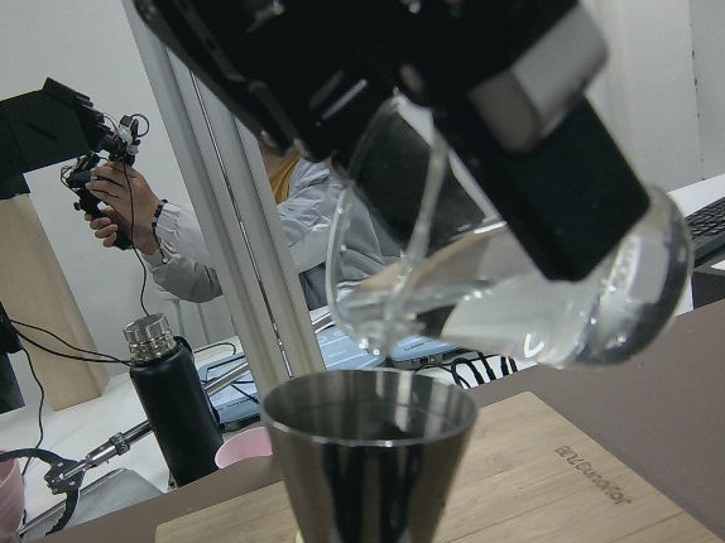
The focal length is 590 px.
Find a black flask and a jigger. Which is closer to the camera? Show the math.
Black flask: pixel (174, 405), depth ≈ 65.1 cm
Jigger: pixel (369, 486), depth ≈ 13.0 cm
Depths: 13.0 < 65.1
Answer: jigger
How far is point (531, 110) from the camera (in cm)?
11.0
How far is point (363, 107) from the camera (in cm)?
17.0
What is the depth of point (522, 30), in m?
0.11
